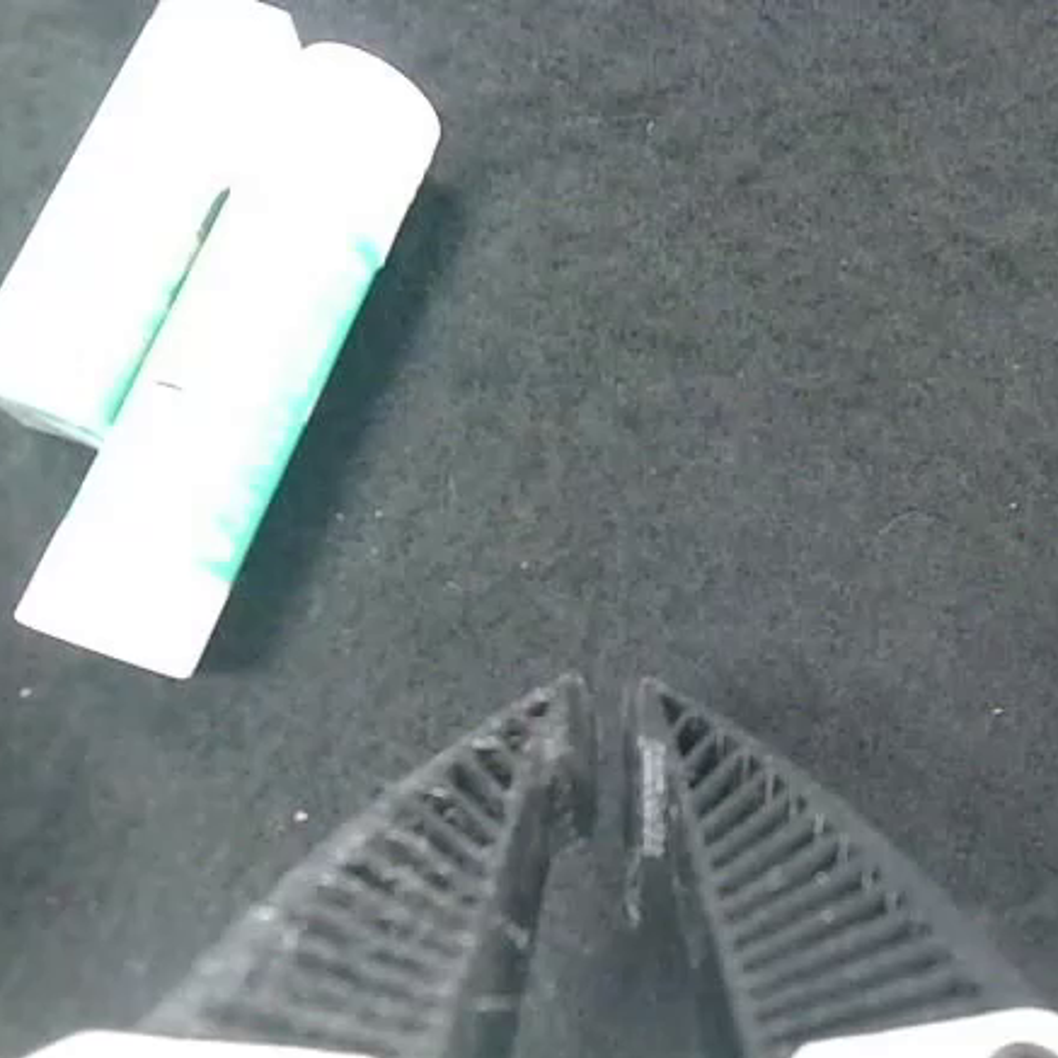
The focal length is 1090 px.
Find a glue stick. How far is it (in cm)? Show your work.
Location: (250, 432)
Endpoints: (99, 650), (390, 68)
Apparent span = √((390 - 99)² + (650 - 68)²) = 651 px
Physical span ≈ 8.2 cm
Depth = focal length · physical span / apparent span = 1090 · 8.2 / 651 = 13.7 cm
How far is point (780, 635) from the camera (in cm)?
15.7
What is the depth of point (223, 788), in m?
0.140
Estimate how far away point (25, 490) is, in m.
0.143
